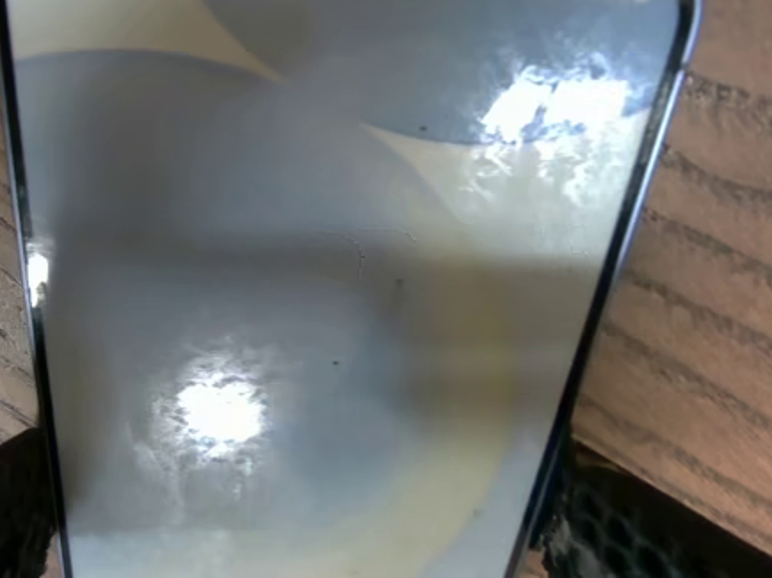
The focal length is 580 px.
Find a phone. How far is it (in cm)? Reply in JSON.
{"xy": [335, 127], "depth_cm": 6.7}
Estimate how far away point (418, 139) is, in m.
0.067
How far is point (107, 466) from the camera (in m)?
0.086
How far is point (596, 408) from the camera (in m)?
0.089
